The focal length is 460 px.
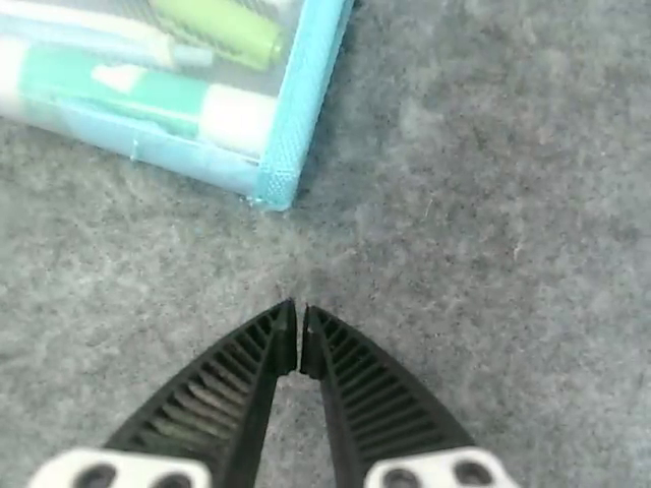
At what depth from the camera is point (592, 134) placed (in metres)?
0.15

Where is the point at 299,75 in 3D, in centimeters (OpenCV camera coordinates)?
(-1.0, -4.5, 12.2)

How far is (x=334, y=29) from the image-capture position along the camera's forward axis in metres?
0.13

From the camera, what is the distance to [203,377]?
0.319ft

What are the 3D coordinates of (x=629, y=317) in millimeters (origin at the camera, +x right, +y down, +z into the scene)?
(93, 23, 145)

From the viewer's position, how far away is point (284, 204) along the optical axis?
0.406 feet

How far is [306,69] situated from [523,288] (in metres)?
0.09

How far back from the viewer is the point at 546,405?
0.14 metres

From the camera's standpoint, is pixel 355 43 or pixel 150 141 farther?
pixel 355 43

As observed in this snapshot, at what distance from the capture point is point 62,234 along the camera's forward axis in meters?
0.14

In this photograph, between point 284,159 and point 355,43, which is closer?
point 284,159

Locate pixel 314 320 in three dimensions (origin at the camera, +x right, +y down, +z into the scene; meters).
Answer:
(-0.005, 0.020, 0.120)

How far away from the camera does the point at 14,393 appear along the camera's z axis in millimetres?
130

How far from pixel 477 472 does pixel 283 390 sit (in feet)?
0.23

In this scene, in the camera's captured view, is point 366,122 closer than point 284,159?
No

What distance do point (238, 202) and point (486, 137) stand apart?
8.2cm

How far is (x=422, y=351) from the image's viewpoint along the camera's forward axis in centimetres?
13.9

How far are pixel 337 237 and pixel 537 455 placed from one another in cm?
8.9

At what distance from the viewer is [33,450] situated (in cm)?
12.9

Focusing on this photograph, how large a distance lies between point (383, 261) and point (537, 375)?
0.06 metres

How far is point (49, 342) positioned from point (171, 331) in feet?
0.11
